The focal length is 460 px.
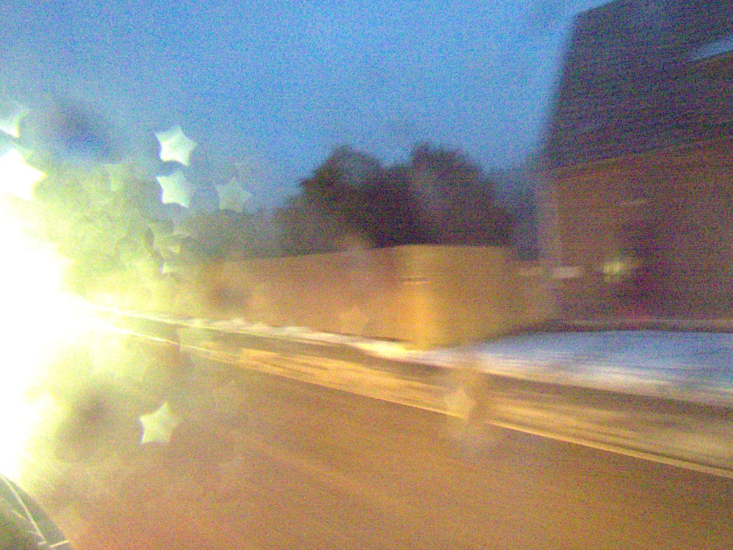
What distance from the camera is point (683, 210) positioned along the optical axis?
10.1 metres

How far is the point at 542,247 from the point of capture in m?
11.8

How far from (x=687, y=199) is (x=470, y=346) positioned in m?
5.89

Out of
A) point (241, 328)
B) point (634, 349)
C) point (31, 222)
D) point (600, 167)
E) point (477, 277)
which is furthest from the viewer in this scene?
point (31, 222)

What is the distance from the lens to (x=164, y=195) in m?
56.7

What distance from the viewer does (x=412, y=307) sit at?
8.58m

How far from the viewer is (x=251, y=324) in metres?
12.8

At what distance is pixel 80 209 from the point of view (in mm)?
52765

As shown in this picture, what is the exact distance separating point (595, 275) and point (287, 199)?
36.6 feet

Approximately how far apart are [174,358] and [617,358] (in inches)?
575

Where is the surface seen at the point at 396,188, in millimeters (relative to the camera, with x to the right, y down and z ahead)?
(1202, -3296, 18042)

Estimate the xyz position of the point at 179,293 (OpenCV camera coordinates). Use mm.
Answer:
(-6524, 616, 16583)

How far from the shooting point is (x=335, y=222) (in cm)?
1536

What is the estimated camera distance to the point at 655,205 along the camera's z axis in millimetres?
10399

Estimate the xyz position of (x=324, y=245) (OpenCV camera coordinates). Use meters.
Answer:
(-1.43, -0.99, 15.98)

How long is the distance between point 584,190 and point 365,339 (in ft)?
22.0

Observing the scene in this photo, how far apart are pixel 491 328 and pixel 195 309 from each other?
32.9ft

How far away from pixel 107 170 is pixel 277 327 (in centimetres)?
4882

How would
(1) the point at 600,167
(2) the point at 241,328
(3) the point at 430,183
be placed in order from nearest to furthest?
(1) the point at 600,167 → (2) the point at 241,328 → (3) the point at 430,183

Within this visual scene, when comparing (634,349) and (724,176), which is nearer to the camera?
(634,349)

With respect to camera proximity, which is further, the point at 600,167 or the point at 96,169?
the point at 96,169

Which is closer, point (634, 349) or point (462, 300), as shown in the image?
point (634, 349)

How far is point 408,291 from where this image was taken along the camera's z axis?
854 cm
